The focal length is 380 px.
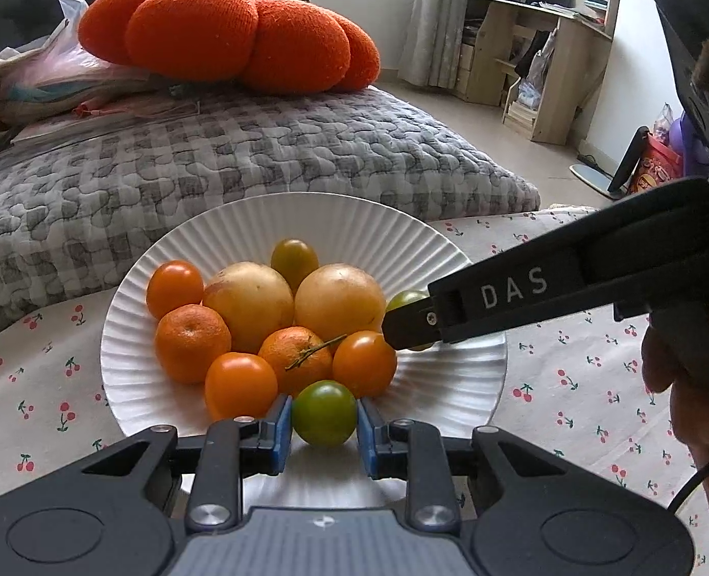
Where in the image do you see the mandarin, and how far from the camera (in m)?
(192, 336), 0.157 m

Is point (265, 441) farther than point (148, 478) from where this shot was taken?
Yes

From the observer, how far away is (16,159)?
0.246 metres

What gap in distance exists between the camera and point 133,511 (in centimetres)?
5.2

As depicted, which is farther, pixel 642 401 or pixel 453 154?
pixel 453 154

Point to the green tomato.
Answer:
(324, 412)

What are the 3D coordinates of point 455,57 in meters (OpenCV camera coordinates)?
(0.619, -1.361, 1.897)

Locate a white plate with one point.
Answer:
(441, 253)

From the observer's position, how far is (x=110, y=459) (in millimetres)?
70

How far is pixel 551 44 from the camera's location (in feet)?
4.313

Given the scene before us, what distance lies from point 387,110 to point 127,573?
1.315 feet

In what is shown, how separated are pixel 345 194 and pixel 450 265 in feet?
0.346

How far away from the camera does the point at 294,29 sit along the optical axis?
11.68 inches

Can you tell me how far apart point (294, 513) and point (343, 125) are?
315mm

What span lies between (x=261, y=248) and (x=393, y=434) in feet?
0.560

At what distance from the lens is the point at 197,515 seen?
5.6cm

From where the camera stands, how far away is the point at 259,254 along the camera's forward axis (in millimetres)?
241

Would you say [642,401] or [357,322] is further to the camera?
[642,401]

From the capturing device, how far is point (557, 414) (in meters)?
0.208

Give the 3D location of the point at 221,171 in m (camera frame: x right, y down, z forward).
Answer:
(-0.095, -0.086, 0.257)
